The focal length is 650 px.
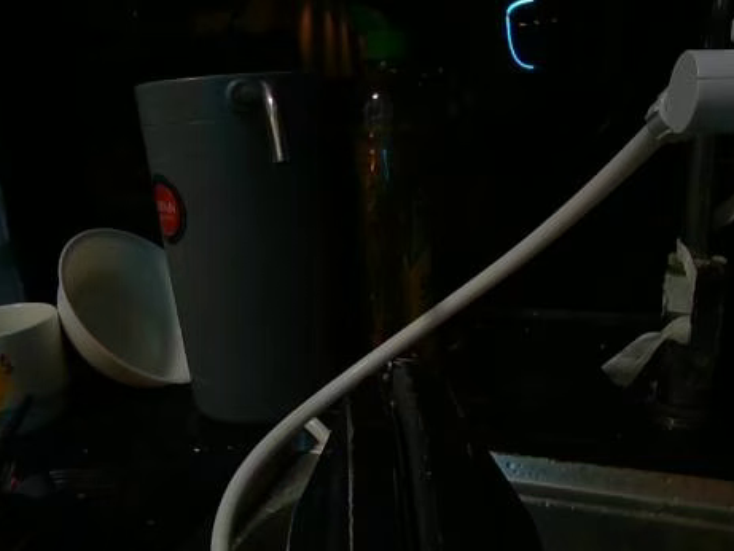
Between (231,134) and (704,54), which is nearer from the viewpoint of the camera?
(704,54)

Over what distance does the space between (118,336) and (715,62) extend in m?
0.447

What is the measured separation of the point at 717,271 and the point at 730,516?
0.142m

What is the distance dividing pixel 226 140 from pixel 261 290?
0.098 meters

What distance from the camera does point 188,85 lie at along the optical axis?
14.91 inches

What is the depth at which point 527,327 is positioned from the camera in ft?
1.583

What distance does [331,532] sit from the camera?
6.8cm

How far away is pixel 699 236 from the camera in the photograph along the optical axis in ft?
1.246

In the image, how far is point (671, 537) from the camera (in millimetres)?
368

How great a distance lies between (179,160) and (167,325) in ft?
0.672

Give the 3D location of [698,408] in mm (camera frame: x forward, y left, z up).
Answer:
(404, -207, -83)

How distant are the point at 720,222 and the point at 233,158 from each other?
0.294 meters

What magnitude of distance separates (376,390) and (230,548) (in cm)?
27.0

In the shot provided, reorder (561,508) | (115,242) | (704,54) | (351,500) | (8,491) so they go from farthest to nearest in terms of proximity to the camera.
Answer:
(115,242), (561,508), (8,491), (704,54), (351,500)

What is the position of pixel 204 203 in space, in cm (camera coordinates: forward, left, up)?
(39.9, 10.3, 4.6)

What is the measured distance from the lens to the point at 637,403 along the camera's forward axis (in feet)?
1.433

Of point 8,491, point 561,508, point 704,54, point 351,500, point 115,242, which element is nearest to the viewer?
point 351,500

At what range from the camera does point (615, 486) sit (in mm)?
390

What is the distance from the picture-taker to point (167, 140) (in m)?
0.396

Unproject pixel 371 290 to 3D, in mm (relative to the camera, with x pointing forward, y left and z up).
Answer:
(428, -2, -10)

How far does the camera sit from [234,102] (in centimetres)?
37.5

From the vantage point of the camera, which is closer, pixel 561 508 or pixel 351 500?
pixel 351 500

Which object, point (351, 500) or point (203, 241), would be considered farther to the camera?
point (203, 241)
